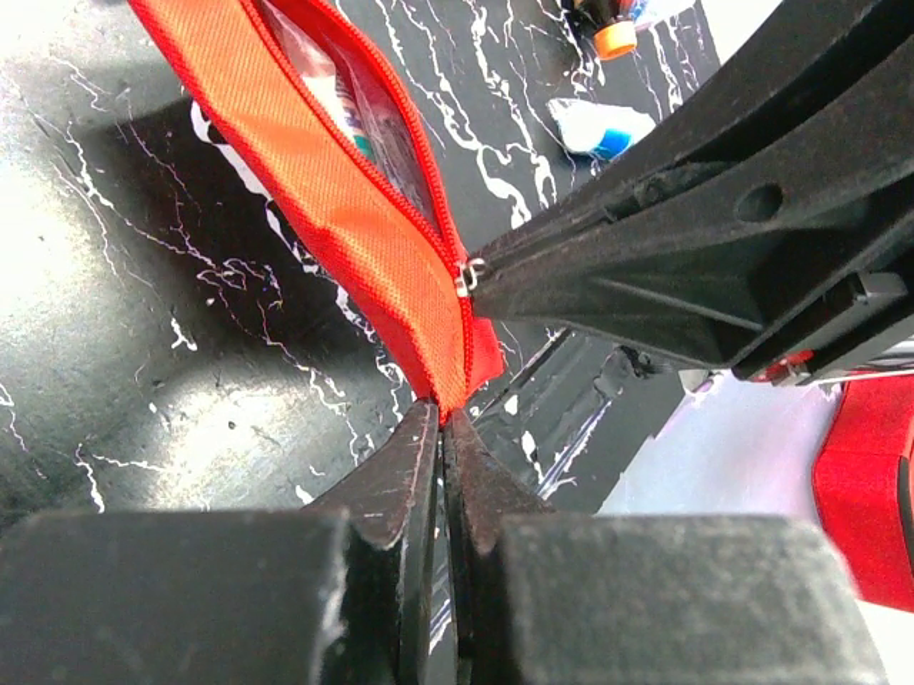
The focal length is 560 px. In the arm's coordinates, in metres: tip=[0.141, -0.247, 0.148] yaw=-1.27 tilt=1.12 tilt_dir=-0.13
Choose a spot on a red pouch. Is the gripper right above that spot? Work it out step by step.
Red pouch: at (397, 260)
Where the gripper would land: (249, 408)
Error right in the image ~ -0.014 m (as if seen from straight overhead; perspective puts the point's pixel right of the landing spot)
Error up in the image ~ 0.040 m
Image right, in the arm's axes = (cos(yaw), sin(yaw)) = (cos(-1.27), sin(-1.27)) = (0.296, -0.955)
Image up, in the arm's axes = (-sin(yaw), cos(yaw)) = (0.955, 0.296)
Move = error right * image right + error up * image up = -0.014 * (0.296, -0.955) + 0.040 * (0.955, 0.296) = (0.034, 0.025) m
New position = tip + move = (0.141, -0.247) + (0.034, 0.025) = (0.175, -0.222) m
Distance to move = sqrt(0.034**2 + 0.025**2) = 0.042 m
Lined up (within 0.02 m)? 0.042 >= 0.02, so no
